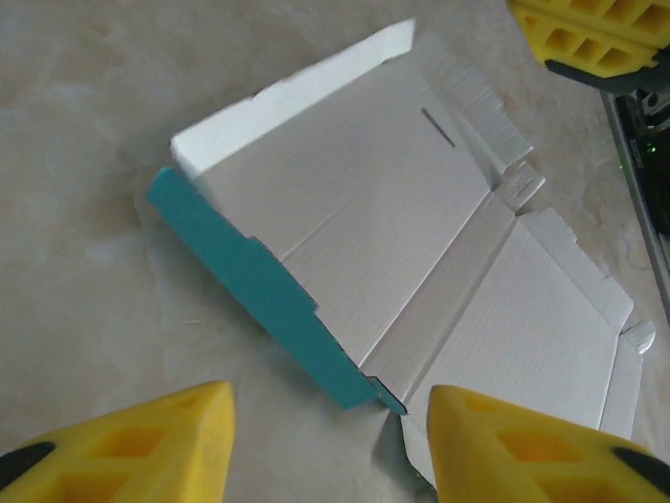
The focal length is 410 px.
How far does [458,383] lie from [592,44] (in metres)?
0.18

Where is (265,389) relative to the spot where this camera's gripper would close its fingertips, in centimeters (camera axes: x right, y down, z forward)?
(-3.0, 2.8, 9.6)

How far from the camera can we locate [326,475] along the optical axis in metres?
0.19

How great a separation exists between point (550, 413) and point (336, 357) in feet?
0.57

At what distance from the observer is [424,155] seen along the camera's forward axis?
303 millimetres

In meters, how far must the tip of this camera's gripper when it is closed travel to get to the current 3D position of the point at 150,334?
0.11

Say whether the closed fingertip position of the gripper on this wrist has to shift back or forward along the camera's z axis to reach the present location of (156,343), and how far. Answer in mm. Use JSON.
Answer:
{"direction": "forward", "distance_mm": 83}

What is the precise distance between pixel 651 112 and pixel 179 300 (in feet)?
1.81

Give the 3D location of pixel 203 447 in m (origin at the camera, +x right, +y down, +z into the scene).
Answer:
(-0.022, 0.035, 0.074)

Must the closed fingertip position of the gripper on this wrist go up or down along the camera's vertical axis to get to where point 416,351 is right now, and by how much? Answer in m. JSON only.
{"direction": "down", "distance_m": 0.021}

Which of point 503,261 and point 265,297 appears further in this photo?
point 503,261

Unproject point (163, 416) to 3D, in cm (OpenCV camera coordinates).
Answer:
(-3.0, 2.9, 7.4)

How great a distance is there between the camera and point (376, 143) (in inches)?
11.23

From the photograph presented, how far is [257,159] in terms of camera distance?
0.773 ft

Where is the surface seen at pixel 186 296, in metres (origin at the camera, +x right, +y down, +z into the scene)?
(-0.065, 0.019, 0.190)

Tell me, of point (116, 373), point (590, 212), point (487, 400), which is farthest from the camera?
point (590, 212)

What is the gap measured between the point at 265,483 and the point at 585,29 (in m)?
0.23

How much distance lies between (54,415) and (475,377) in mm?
212

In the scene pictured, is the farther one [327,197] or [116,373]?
[327,197]

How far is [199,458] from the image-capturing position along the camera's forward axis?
0.07m

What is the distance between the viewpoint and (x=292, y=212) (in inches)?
9.19

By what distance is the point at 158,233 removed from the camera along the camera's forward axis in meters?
0.20

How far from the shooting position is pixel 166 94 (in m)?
0.23

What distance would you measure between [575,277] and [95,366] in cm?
33.6

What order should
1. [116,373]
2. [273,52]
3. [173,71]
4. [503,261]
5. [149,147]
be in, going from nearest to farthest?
[116,373]
[149,147]
[173,71]
[273,52]
[503,261]

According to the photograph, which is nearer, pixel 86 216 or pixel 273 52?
pixel 86 216

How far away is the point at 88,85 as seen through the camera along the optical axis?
20.6 cm
